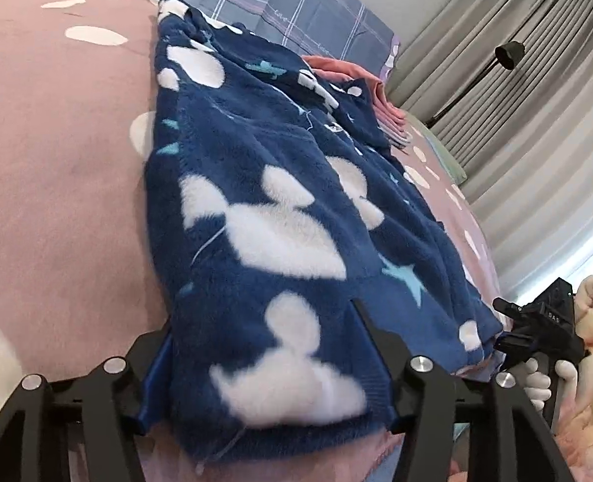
When the point at (x=243, y=268) and the point at (x=379, y=395) are compared by distance to the camera, the closer is the point at (x=379, y=395).
In camera coordinates, the point at (x=248, y=107) has a depth of 0.225 m.
From the viewpoint of this photo, the point at (x=310, y=233) is 0.145 m away.
The photo places the point at (x=466, y=60) at a depth of 1.276 m.
The depth of the point at (x=114, y=227) is 0.111 m.
Looking through the camera, the point at (x=423, y=35) is about 1.444 m away.
Measured point to point, the point at (x=310, y=233) and the point at (x=466, y=60) are 1.774 m apart.
The direct distance between the point at (x=248, y=107) and the point at (x=114, y=227) works out to 0.158 m.
